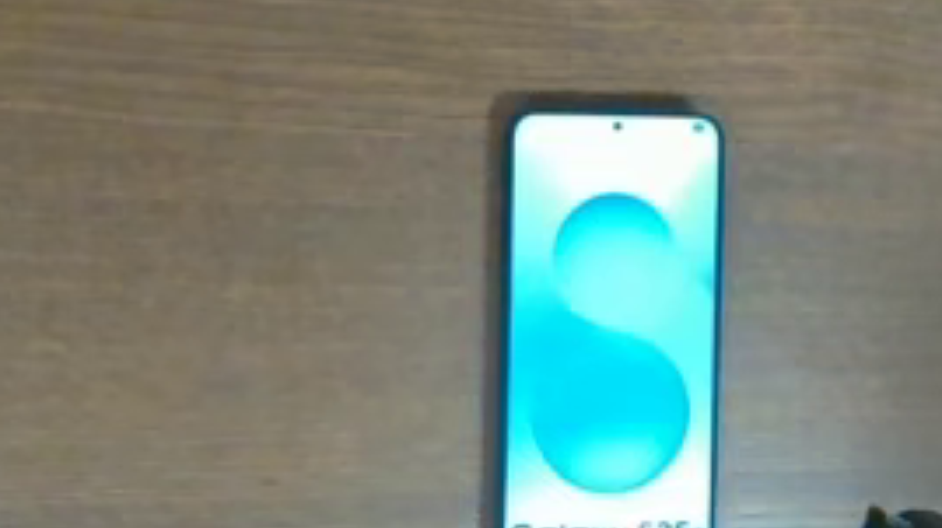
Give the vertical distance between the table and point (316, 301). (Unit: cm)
0.0
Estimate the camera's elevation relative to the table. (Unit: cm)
38.7
